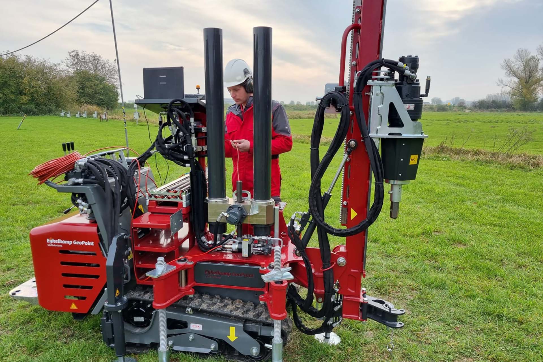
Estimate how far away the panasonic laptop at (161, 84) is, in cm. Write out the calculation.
Opposite edges: (143, 82), (183, 82)
Real size ≈ 34.5 cm
Size in pixels = 183 − 143 = 40 px
Focal length ≈ 340 px
Depth = focal length × real size ÷ size in pixels = 340 × 34.5 ÷ 40 = 293.2 cm
